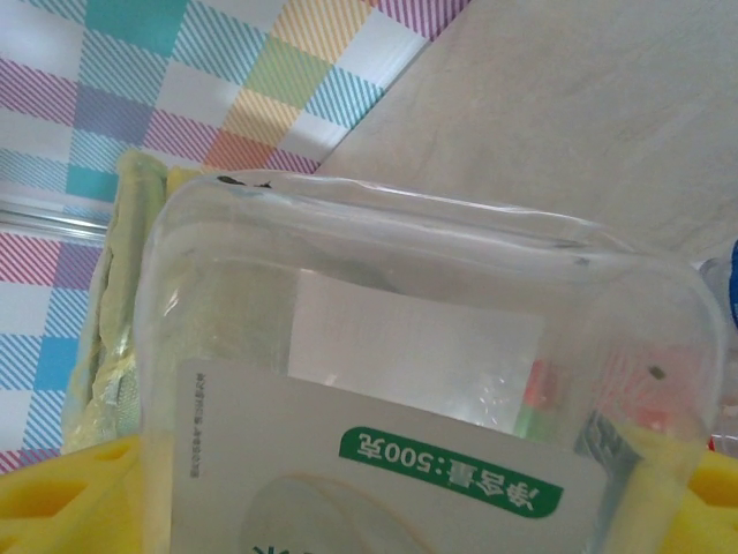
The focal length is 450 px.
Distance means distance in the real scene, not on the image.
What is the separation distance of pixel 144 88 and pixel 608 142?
1.755 feet

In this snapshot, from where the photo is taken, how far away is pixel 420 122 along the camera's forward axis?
525mm

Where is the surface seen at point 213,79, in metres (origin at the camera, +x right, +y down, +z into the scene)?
(-0.189, -0.251, 0.568)

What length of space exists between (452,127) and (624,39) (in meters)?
0.177

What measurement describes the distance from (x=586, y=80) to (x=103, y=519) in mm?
407

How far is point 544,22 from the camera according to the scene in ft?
1.298

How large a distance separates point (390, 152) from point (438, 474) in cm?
55.3

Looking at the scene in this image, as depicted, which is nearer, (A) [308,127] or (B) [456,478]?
(B) [456,478]

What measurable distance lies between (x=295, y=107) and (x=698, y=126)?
0.478 m

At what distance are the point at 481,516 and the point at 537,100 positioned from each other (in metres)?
0.410

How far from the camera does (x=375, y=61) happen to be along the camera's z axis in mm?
563

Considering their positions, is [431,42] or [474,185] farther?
[431,42]

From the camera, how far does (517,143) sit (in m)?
0.402

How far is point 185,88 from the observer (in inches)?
22.71

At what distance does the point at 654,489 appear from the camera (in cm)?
6.8

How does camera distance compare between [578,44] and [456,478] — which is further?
[578,44]

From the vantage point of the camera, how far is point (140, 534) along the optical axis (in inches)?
2.65

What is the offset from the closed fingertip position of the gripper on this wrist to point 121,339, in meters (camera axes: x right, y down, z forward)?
(-0.165, 0.006, 0.212)

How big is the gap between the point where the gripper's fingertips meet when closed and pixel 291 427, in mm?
48

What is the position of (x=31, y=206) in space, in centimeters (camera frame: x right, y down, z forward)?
(-56.8, -12.4, 76.8)

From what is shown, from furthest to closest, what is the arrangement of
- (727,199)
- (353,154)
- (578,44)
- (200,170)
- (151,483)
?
(200,170)
(353,154)
(578,44)
(727,199)
(151,483)

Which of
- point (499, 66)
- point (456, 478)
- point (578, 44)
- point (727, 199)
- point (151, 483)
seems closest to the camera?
point (456, 478)

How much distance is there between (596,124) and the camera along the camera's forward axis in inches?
13.39

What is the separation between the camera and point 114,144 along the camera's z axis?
2.156 feet

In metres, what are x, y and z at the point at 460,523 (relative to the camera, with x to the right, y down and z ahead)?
(0.010, 0.026, 0.047)

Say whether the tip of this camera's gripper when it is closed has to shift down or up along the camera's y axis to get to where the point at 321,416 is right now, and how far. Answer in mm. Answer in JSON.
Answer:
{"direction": "up", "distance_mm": 20}

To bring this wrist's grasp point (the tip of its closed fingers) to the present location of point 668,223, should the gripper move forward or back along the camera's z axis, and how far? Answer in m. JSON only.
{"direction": "forward", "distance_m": 0.195}
